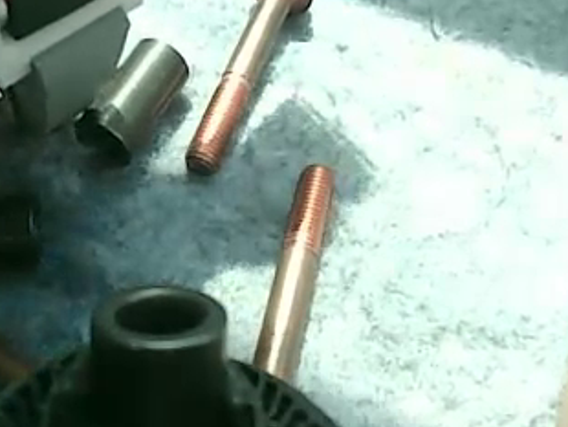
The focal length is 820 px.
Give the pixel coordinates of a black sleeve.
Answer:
(154, 327)

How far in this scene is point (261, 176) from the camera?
0.226 metres

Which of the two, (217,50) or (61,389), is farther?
(217,50)

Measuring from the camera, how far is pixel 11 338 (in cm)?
19.5

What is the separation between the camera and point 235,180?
0.224m

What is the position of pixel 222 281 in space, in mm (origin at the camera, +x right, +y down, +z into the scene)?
(-16, 17, 209)

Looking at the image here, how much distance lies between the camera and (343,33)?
10.04 inches

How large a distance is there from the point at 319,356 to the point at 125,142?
0.246 ft

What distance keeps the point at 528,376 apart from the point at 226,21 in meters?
0.133

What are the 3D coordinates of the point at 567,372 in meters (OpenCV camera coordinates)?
(0.068, 0.039, 0.208)

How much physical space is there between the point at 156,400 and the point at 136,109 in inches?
4.90

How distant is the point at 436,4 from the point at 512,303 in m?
0.102

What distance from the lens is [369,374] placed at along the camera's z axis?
7.93 inches

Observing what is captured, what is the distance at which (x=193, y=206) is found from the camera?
0.719ft

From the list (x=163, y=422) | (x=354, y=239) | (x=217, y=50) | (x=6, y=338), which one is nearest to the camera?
(x=163, y=422)

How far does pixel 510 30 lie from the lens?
0.263 meters

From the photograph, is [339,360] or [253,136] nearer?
[339,360]

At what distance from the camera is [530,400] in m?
0.203
